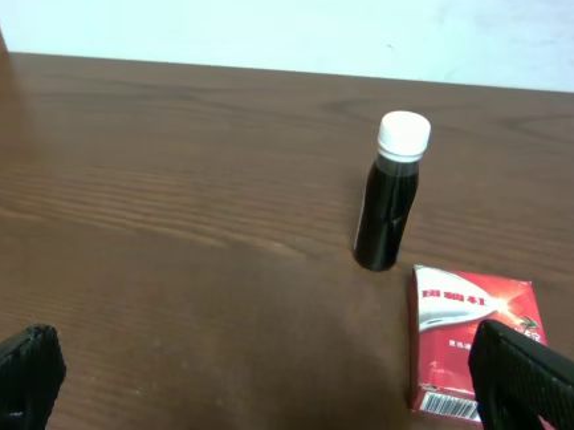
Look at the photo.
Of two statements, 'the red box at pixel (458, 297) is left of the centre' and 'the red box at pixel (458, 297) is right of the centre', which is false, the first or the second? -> the first
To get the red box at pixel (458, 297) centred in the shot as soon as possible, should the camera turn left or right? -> right
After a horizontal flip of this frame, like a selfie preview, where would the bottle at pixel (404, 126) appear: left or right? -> left
